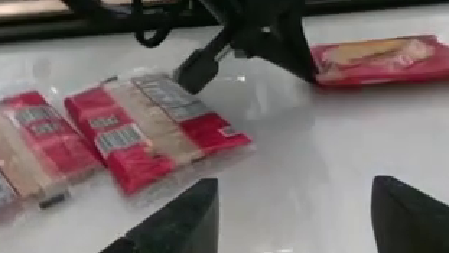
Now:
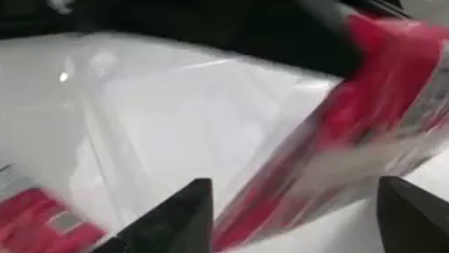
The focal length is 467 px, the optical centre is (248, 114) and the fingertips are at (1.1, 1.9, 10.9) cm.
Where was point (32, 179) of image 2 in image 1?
[210, 108]
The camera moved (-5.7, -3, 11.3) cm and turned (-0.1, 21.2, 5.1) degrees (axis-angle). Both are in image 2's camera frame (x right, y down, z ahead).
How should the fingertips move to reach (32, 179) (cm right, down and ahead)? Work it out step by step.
In image 1: (210, 108)
Lens distortion: small
Corrected for the turn = (210, 108) rotated by (0.1, -21.2, -5.1) degrees = (21, 119)
Disparity in y = 119 - 179 = -60 px
Pixels from centre = 119 - 114 = 5 px
Depth = (focal length · move down - pixels from centre · move ahead) / disparity = (467 · (-3) - 5 · 11.3) / (-60) = (-1401 - 56.5) / (-60) = -1457.5 / (-60) = 24.3 cm
Right of the camera ≈ -11.4 cm
Down from the camera ≈ 3.4 cm
From the fingertips = (right, down, depth) - fingertips = (-11.4, 3.4, 24.3) - (1.1, 1.9, 10.9) = (-12.5, 1.5, 13.4) cm
If I closed now, would that point be between the fingertips? no
